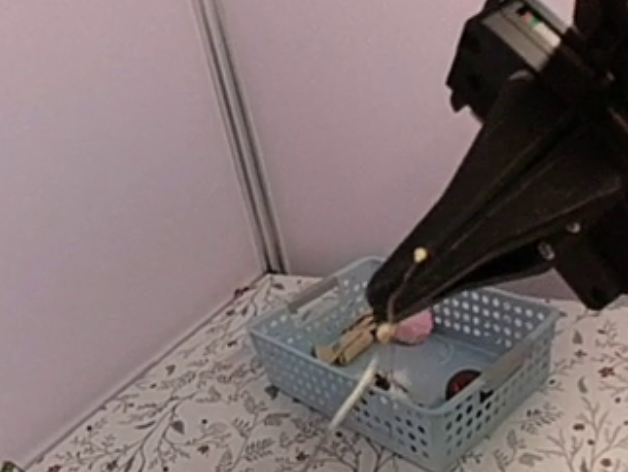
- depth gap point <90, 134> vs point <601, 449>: 246 mm
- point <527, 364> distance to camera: 634 mm
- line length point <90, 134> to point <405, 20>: 435 mm
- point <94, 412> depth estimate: 803 mm
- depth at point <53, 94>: 760 mm
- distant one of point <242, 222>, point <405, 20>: point <242, 222>
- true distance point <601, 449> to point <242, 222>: 680 mm
